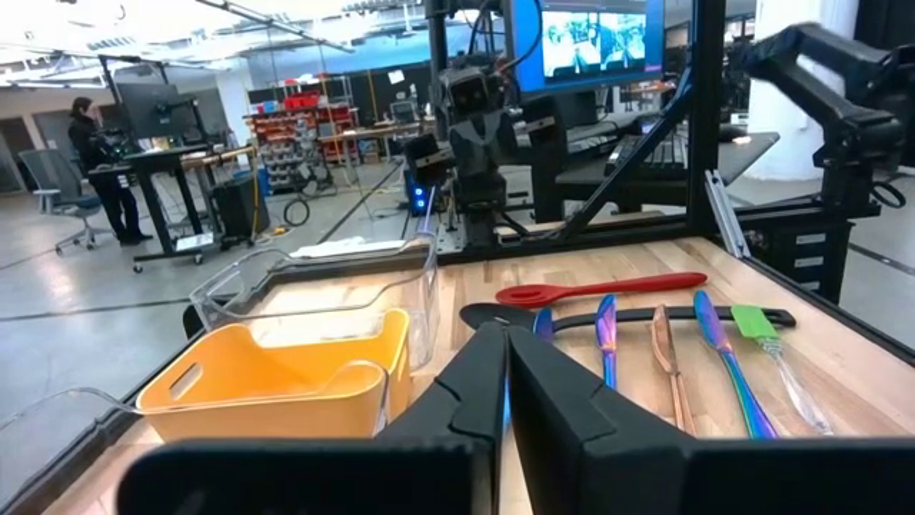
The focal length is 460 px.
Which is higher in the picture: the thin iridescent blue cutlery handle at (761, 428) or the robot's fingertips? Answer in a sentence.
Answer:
The robot's fingertips are higher in the picture.
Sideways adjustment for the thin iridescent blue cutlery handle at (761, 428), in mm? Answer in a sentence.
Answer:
The left/right displacement of the thin iridescent blue cutlery handle at (761, 428) relative to the tool tip is 212 mm right.
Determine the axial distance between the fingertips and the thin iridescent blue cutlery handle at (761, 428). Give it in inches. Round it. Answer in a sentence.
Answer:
The along-axis distance from the fingertips to the thin iridescent blue cutlery handle at (761, 428) works out to 7 in.
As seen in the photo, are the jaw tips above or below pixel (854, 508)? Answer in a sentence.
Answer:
In the photo, the jaw tips are above pixel (854, 508).
